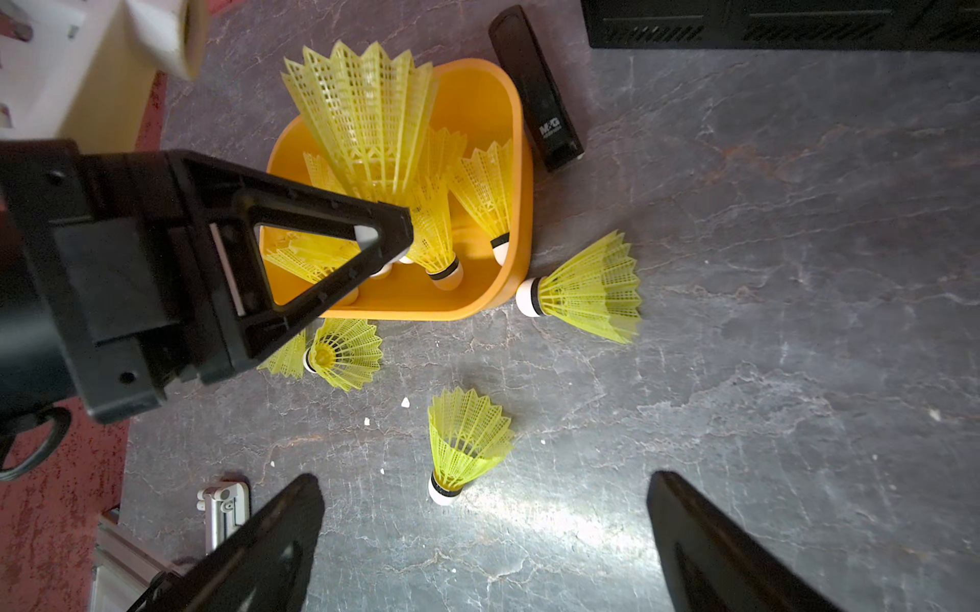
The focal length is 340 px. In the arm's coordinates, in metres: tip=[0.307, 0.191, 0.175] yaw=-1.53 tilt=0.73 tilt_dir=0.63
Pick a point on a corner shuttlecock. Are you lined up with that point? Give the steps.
Corner shuttlecock: pixel (342, 355)
Going straight down, the gripper lands at: (589, 405)
Offset right in the picture: about -0.233 m
Offset up in the picture: about 0.029 m
Picture right, in the arm's axes = (cos(yaw), sin(yaw)) = (cos(-1.53), sin(-1.53)) = (0.041, -0.999)
Picture up, in the arm's axes = (-sin(yaw), cos(yaw)) = (0.999, 0.041)
Move = offset right * picture right + offset up * picture up = -0.233 * (0.041, -0.999) + 0.029 * (0.999, 0.041) = (0.019, 0.234) m
Target = tip + move = (0.307, 0.191) + (0.019, 0.234) = (0.326, 0.425) m
Distance to move = sqrt(0.019^2 + 0.234^2) = 0.235 m
Lined up (within 0.02 m)? 0.235 >= 0.02, so no
